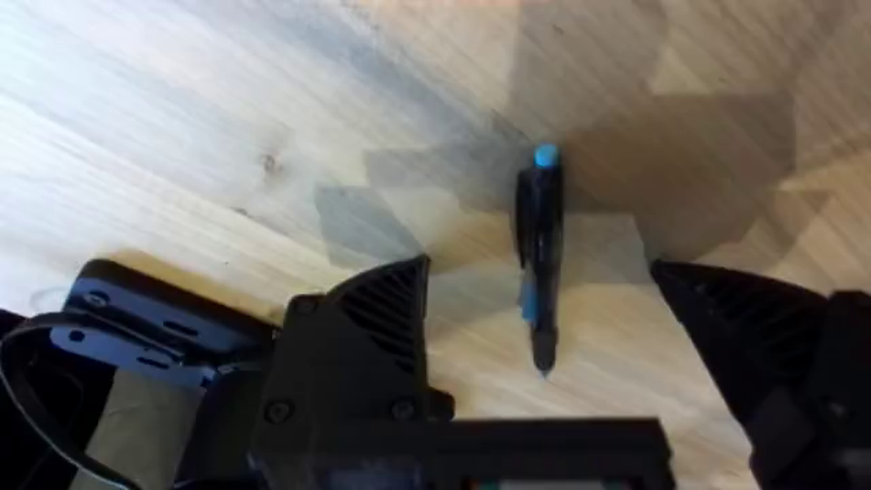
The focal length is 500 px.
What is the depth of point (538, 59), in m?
0.141
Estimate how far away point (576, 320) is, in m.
0.226
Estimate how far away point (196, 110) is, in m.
0.155
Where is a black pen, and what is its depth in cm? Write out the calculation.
Location: (540, 259)
Edge pixels: (519, 259), (561, 259)
Apparent size = 561 - 519 = 42 px
True size ~ 1.6 cm
Depth = focal length * true size / apparent size = 500 * 1.6 / 42 = 19.0 cm
